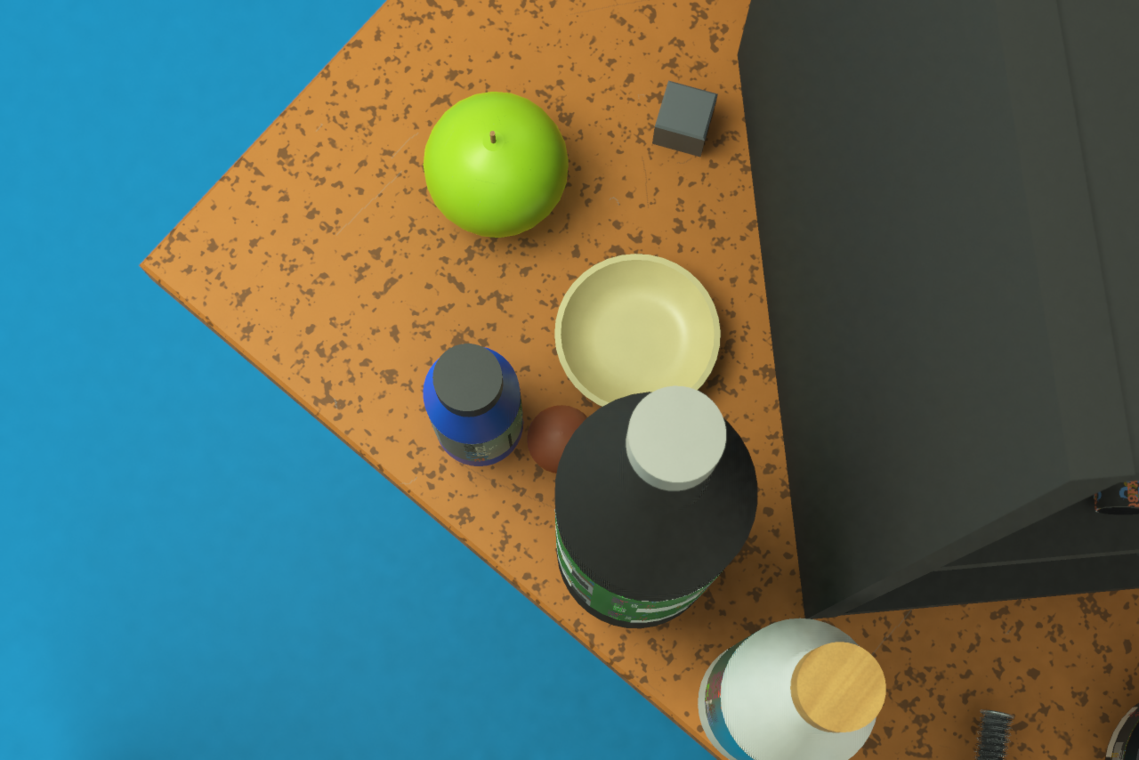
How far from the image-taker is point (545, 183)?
30.74 inches

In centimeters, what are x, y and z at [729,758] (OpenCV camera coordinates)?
(7.5, 17.7, 76.8)

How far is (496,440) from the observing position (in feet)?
2.457

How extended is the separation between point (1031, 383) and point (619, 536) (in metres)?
0.212

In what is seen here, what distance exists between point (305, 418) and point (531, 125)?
2.864ft

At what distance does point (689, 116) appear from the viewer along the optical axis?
32.12 inches

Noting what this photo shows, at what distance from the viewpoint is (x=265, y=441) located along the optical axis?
5.240 feet

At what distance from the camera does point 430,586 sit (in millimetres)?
1567

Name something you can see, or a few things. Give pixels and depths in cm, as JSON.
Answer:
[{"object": "bowl", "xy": [636, 328], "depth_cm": 81.4}]

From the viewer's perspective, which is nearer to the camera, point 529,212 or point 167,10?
point 529,212

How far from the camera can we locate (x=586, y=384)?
798 millimetres

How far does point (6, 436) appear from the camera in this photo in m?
1.598

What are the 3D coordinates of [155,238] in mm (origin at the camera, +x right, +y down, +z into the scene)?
(-414, -141, 1642)

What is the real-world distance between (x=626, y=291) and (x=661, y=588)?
247 millimetres

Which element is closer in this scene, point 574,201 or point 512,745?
point 574,201

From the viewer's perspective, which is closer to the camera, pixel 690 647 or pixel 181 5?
pixel 690 647

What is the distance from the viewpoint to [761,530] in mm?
797

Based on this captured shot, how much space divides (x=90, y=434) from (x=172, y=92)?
36.0 centimetres
